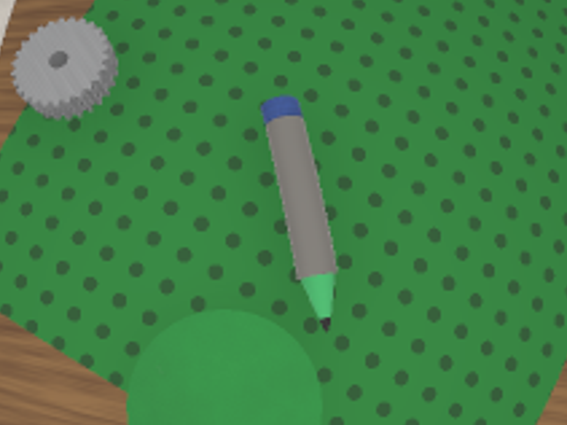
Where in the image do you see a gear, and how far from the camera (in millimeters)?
(71, 82), 231 millimeters

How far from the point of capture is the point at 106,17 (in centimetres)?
26.1

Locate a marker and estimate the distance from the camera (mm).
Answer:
(302, 203), 224 mm

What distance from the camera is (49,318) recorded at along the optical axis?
0.222 metres

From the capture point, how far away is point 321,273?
8.55 inches

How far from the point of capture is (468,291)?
0.239 metres

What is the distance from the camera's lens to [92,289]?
0.745 feet

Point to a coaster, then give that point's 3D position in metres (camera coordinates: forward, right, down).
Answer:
(227,391), at (0.217, -0.024, 0.081)
